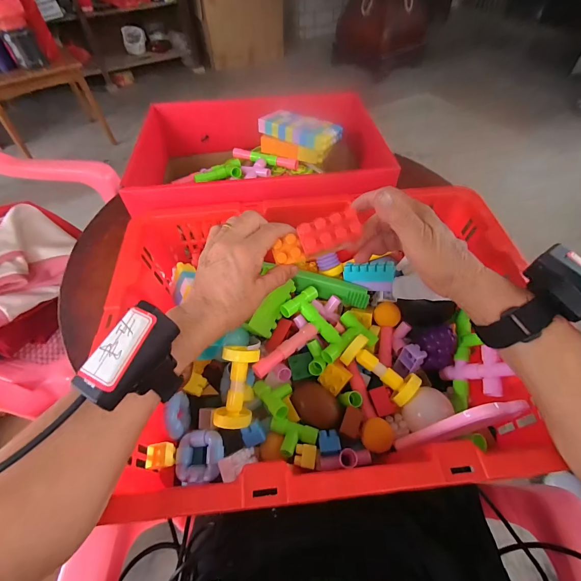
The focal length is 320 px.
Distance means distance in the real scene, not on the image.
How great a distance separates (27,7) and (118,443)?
6.128 feet

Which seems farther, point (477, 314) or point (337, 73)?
point (337, 73)

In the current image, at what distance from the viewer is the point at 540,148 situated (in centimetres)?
147.8

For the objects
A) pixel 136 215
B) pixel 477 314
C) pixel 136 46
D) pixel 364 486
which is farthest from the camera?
pixel 136 46

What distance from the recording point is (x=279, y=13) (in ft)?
6.490

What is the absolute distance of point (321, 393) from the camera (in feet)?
1.314

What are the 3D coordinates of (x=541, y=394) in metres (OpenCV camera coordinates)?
(0.197, 0.082, 0.252)

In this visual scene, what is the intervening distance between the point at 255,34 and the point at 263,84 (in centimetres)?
27.8

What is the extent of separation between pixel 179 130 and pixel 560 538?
792mm

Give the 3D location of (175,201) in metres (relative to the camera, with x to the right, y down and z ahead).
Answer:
(-0.164, -0.127, 0.454)

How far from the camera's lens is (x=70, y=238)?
0.682 m

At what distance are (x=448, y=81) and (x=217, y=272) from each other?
244.0 centimetres

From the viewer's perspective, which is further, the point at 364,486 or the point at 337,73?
the point at 337,73

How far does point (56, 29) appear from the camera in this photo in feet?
5.826

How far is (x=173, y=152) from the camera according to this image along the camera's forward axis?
2.119ft

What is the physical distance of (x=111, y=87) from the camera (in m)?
1.999

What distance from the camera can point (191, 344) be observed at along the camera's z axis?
0.272 m

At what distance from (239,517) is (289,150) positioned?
0.548 m

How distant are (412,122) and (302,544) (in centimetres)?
191.3

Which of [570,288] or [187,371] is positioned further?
[187,371]

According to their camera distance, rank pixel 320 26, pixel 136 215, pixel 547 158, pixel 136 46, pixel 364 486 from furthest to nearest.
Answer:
1. pixel 320 26
2. pixel 136 46
3. pixel 547 158
4. pixel 136 215
5. pixel 364 486

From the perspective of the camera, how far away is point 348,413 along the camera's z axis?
374mm

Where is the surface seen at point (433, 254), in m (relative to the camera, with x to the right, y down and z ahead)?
(0.122, -0.031, 0.275)
